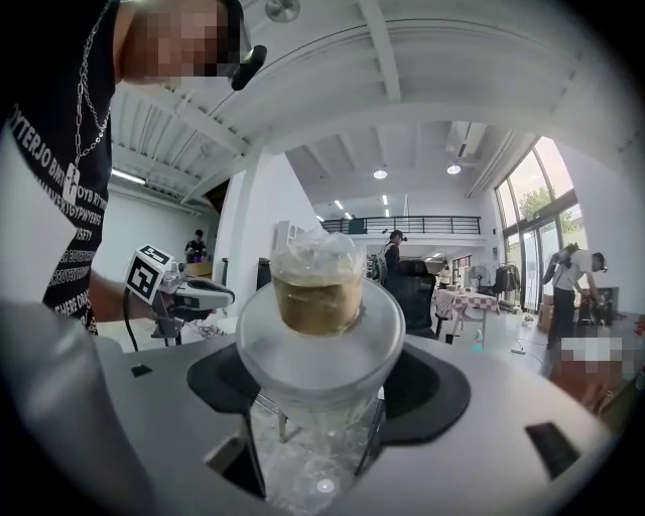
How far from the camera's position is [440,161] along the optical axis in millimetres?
4720

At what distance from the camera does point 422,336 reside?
1.09 metres

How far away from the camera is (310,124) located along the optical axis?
4.155 ft

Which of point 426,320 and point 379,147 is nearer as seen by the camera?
point 426,320

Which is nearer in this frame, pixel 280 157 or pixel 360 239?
pixel 280 157

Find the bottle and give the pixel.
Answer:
(317, 300)

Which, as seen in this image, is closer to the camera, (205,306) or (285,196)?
(205,306)

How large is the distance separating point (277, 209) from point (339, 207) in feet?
16.83

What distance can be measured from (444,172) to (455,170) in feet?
5.02

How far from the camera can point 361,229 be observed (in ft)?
22.67

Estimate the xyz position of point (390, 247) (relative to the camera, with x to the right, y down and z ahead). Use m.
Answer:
(0.997, -0.135, 2.154)

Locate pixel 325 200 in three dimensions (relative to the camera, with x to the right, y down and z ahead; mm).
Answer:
(73, -2893, 7505)

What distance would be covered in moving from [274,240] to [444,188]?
7.20 meters

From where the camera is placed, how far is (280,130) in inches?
57.43

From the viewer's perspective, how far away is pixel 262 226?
1.62m

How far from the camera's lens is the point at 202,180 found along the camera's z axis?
2.31 m

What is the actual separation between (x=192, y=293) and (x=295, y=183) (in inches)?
156.58

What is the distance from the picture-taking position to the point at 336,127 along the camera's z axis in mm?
1246
